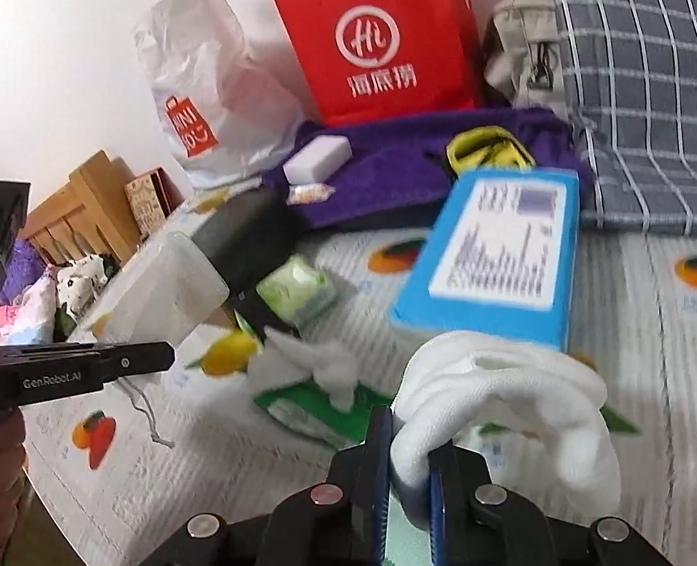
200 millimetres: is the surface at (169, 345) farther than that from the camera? Yes.
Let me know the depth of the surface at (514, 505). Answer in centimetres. 6.4
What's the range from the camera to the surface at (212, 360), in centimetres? 31.5
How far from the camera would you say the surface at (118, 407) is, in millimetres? 316
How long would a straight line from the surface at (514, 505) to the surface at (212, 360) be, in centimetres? 29.1
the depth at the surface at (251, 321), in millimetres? 295
